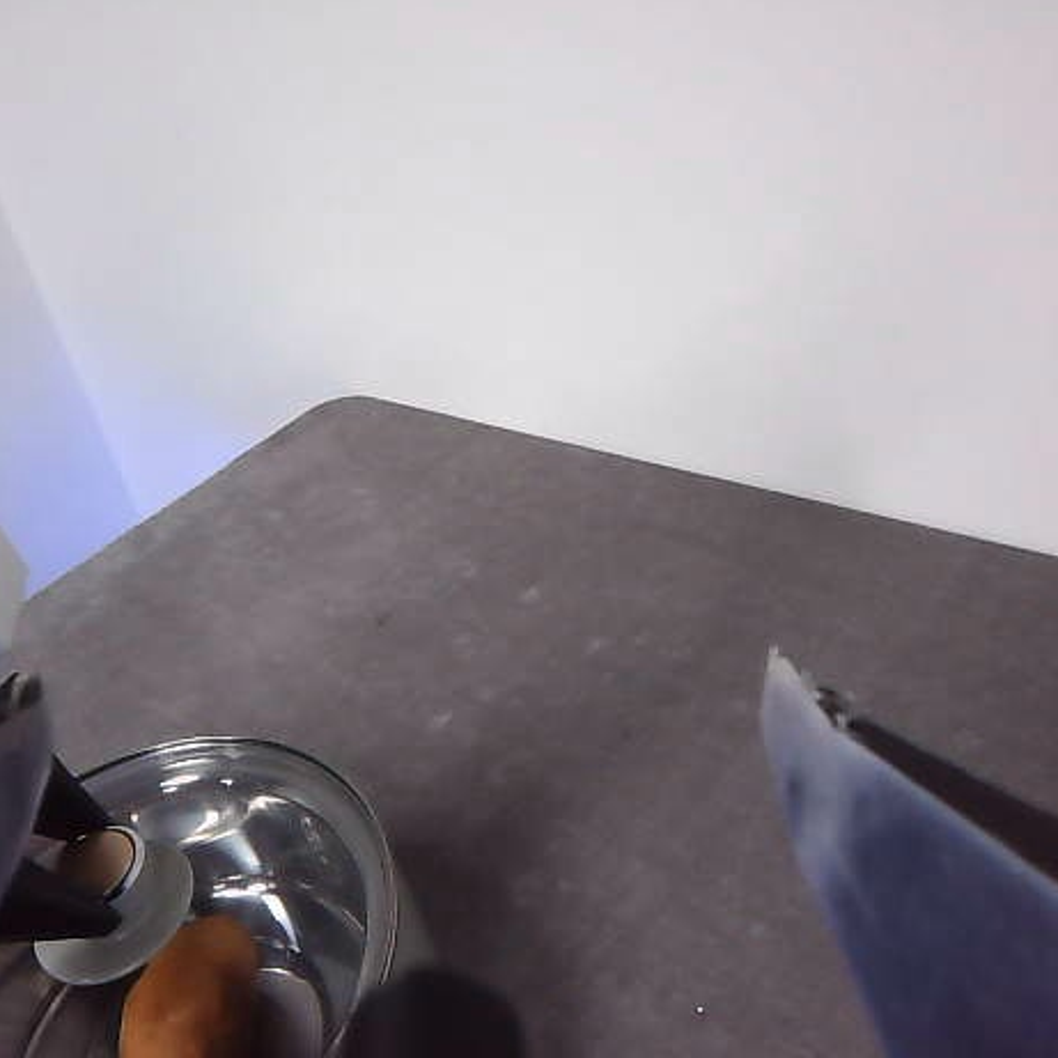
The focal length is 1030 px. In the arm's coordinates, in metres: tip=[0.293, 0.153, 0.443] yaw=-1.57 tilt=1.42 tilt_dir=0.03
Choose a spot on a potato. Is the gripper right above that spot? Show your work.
Potato: pixel (196, 990)
Where the gripper would land: below the picture
Gap right in the picture ≈ -0.149 m
Gap up in the picture ≈ 0.199 m
Picture right, in the arm's axes = (cos(yaw), sin(yaw)) = (cos(-1.57), sin(-1.57)) = (0.001, -1.000)
Picture up, in the arm's axes = (-sin(yaw), cos(yaw)) = (1.000, 0.001)
Move = gap right × picture right + gap up × picture up = -0.149 × (0.001, -1.000) + 0.199 × (1.000, 0.001) = (0.199, 0.149) m
New position = tip + move = (0.293, 0.153) + (0.199, 0.149) = (0.492, 0.302) m
Distance to move = √(0.199² + 0.149²) = 0.249 m
Lined up (within 0.02 m)? 0.249 ≥ 0.02, so no
